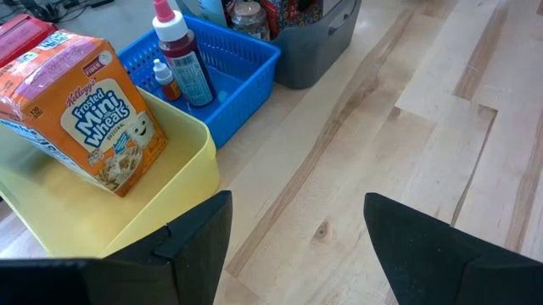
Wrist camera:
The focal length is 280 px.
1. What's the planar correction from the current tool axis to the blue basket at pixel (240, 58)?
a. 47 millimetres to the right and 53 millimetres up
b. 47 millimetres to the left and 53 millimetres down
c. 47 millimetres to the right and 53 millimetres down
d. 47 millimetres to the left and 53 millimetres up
d
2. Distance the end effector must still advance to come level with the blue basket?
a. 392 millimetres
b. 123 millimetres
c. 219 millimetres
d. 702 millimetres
c
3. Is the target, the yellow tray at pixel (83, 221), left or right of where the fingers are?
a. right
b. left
b
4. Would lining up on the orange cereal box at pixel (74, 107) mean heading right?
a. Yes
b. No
b
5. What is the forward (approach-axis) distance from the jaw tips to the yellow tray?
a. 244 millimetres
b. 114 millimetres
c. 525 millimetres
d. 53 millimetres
b
